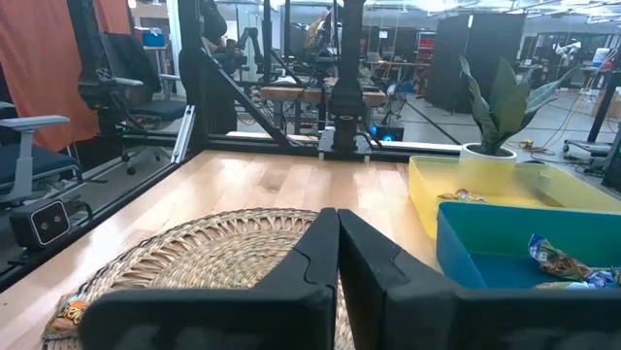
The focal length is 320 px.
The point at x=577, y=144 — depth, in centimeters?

386.0

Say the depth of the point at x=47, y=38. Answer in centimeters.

205.5

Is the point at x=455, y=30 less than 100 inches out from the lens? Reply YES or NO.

NO

